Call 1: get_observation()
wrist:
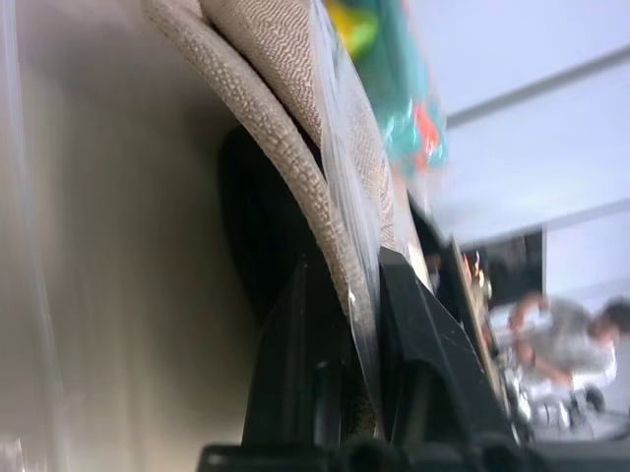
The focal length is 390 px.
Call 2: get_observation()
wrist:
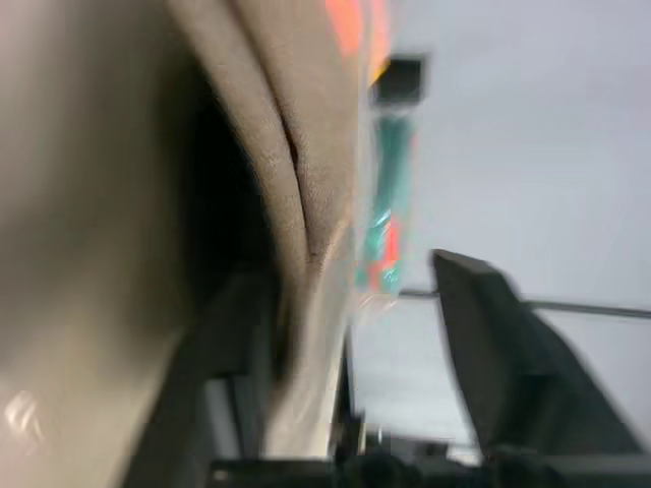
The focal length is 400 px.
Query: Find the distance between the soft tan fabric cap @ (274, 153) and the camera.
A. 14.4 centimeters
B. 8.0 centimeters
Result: B
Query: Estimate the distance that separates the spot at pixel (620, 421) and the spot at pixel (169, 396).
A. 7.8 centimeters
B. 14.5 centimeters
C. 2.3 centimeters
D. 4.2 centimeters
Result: A
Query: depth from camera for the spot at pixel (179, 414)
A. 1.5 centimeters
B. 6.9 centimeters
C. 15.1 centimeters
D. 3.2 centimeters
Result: B
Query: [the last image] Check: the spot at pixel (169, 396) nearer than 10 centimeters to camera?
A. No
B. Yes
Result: B
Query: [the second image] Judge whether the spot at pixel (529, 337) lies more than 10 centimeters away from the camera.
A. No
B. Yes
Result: A
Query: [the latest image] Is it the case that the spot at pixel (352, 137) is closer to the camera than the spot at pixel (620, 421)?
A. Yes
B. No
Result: B
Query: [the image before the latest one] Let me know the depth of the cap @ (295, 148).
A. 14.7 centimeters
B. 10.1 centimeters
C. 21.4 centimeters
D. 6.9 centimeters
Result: D
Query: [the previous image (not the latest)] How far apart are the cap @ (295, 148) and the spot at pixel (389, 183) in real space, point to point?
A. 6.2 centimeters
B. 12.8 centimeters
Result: A
